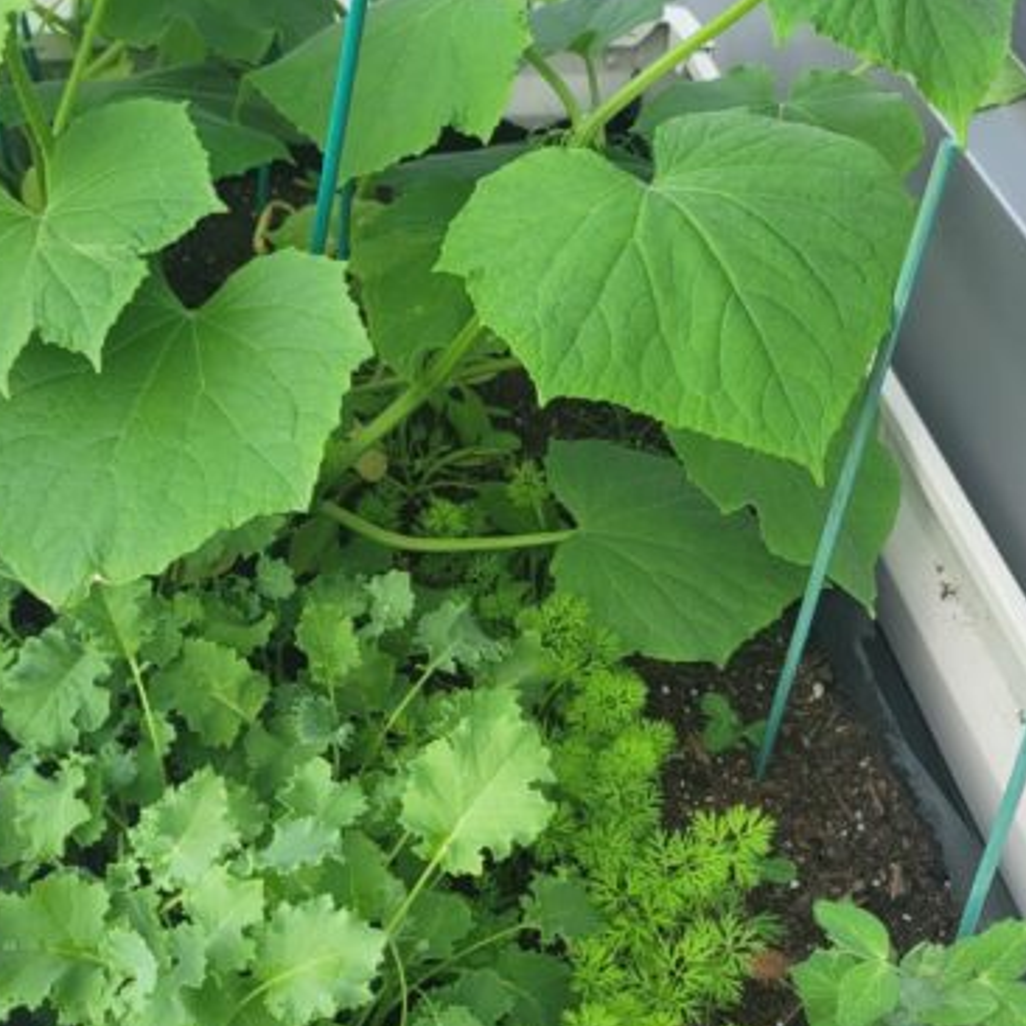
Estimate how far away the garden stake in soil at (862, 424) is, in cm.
92.2
